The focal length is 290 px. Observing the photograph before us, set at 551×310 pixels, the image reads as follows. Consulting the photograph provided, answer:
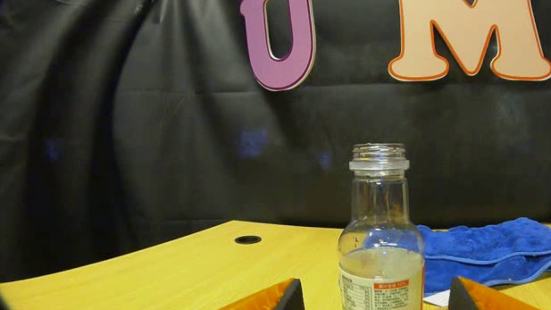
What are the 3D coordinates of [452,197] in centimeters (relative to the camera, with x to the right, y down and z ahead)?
(33.2, 9.7, 46.3)

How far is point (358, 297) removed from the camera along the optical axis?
0.159 m

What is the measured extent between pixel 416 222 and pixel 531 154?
0.936ft

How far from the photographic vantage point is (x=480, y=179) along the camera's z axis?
429mm

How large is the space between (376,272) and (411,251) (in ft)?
0.086

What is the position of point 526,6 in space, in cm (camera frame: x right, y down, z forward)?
(46.6, -36.4, 33.5)

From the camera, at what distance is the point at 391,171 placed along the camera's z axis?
152 millimetres

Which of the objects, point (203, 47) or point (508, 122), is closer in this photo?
point (508, 122)

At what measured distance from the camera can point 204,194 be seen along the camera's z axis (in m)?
0.720

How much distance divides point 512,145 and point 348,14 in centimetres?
44.5

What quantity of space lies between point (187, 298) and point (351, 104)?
46.8 centimetres

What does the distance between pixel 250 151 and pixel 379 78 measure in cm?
33.7

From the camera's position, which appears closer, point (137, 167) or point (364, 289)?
point (364, 289)

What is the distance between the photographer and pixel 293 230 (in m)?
0.620

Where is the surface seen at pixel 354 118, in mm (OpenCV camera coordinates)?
(151, -81, 531)

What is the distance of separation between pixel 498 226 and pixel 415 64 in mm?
366

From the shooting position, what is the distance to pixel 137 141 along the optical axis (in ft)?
2.395

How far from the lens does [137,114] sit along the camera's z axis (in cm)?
72.8

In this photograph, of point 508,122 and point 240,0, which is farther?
point 240,0

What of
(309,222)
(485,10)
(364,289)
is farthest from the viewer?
(309,222)

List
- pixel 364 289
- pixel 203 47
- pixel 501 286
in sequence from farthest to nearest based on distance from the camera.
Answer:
pixel 203 47 > pixel 501 286 > pixel 364 289

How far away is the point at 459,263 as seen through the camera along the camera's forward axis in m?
0.293

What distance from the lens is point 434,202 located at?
48.2 centimetres
